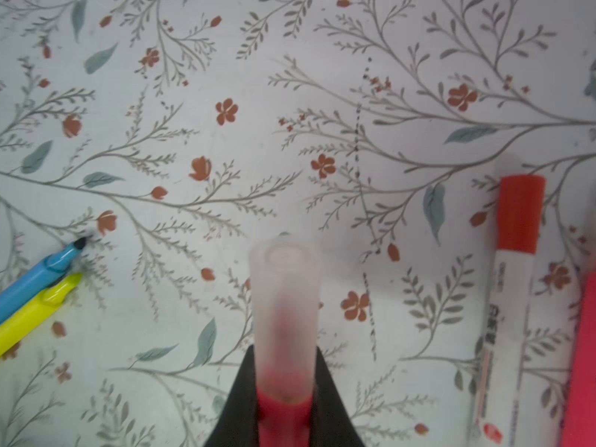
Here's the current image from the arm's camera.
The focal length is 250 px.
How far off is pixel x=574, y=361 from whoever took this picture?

approximately 14 cm

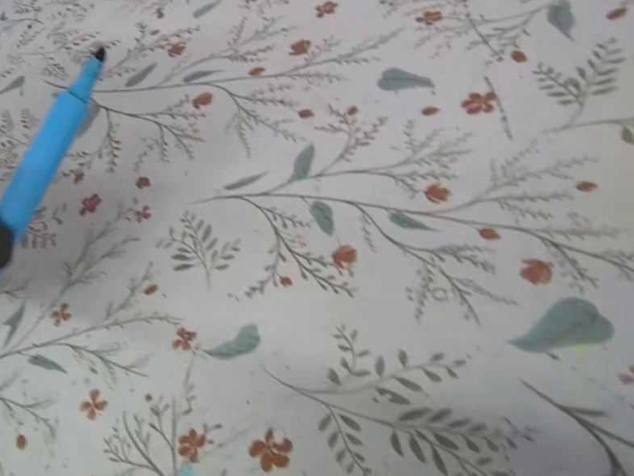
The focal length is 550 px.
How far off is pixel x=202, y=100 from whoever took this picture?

approximately 37 cm

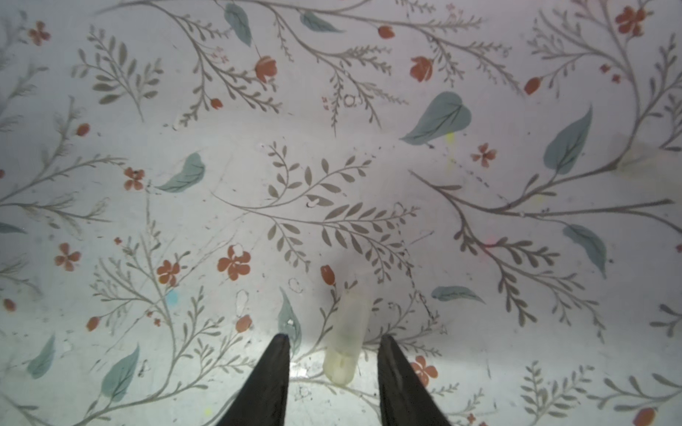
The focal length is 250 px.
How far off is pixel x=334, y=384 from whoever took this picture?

approximately 12 cm

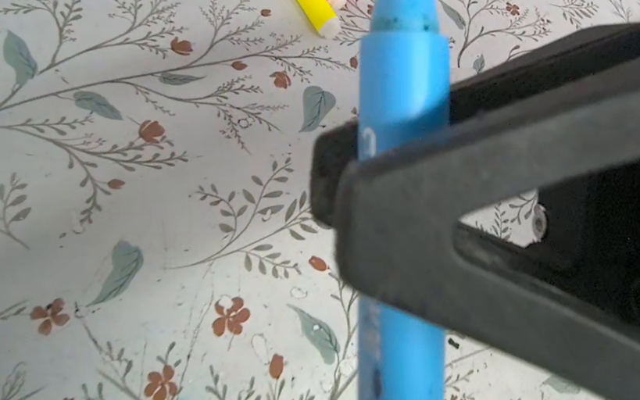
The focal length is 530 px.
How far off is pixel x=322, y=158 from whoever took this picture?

approximately 10 cm

